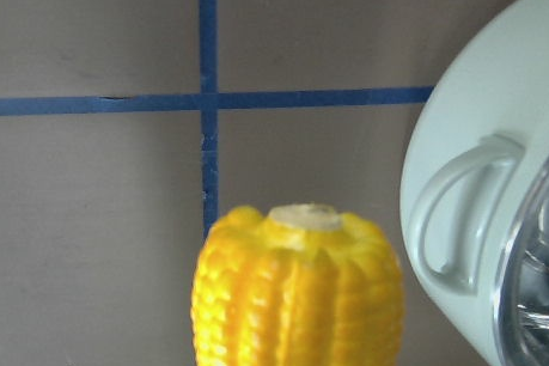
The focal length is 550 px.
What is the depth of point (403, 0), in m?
0.313
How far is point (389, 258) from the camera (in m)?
0.125
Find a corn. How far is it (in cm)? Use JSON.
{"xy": [298, 309], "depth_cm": 11.6}
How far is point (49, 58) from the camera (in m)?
0.307
